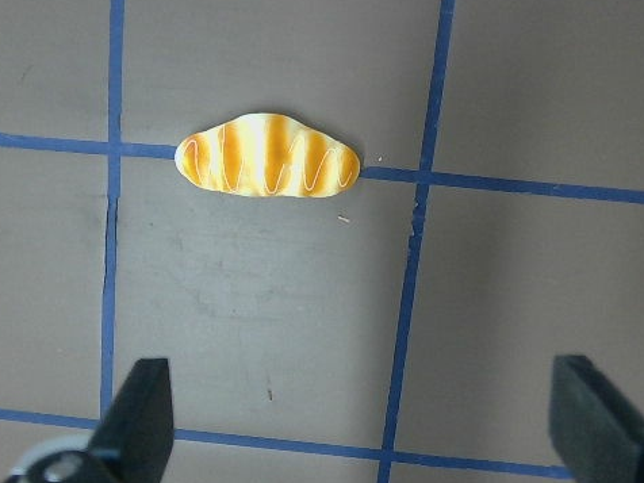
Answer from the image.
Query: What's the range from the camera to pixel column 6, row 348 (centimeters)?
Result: About 53.1 cm
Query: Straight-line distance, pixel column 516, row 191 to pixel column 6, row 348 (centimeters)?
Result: About 43.5 cm
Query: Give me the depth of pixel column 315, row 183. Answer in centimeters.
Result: About 45.9 cm
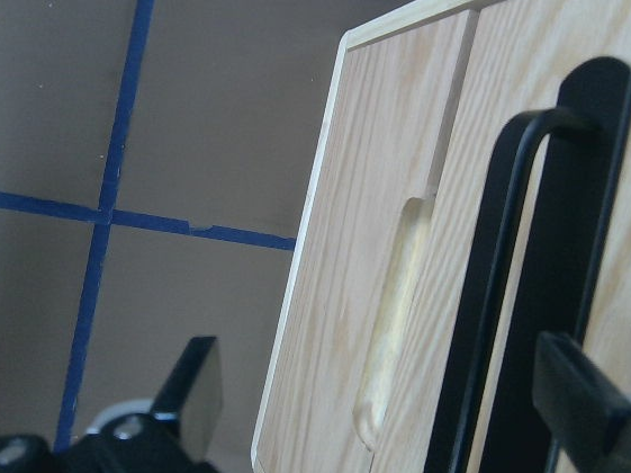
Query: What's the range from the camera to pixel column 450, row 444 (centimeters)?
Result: About 16.5 cm
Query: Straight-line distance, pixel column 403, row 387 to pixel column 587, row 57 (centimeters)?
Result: About 15.5 cm
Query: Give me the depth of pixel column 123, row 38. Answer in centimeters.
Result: About 33.5 cm
